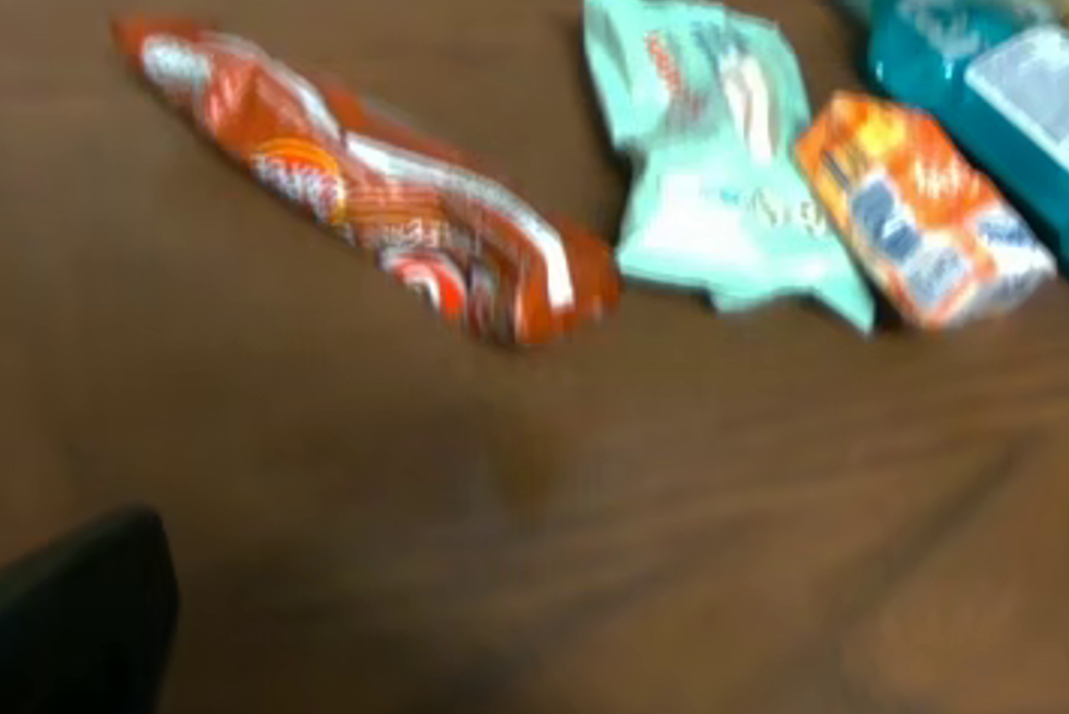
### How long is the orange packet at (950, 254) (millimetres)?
Approx. 78mm.

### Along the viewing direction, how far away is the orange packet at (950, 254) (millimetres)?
Approx. 277mm.

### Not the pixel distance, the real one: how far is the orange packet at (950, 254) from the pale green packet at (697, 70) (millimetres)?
Approx. 95mm.

